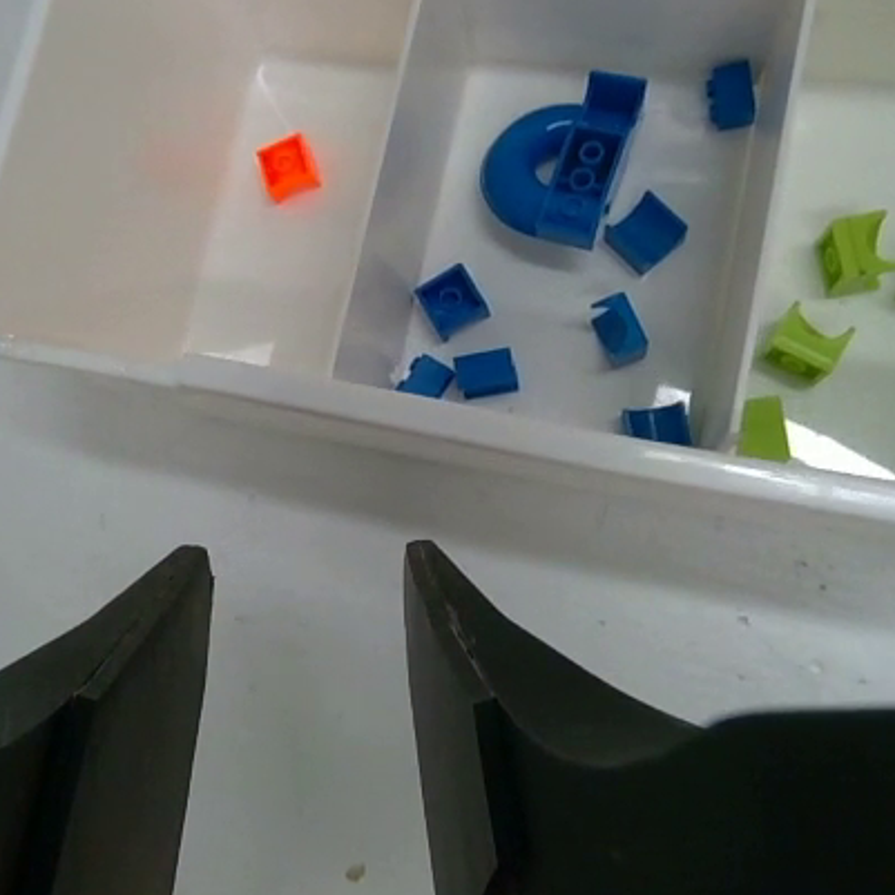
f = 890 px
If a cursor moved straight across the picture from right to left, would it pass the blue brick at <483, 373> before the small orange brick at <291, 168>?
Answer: Yes.
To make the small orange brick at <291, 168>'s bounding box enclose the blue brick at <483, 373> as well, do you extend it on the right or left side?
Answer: Right.
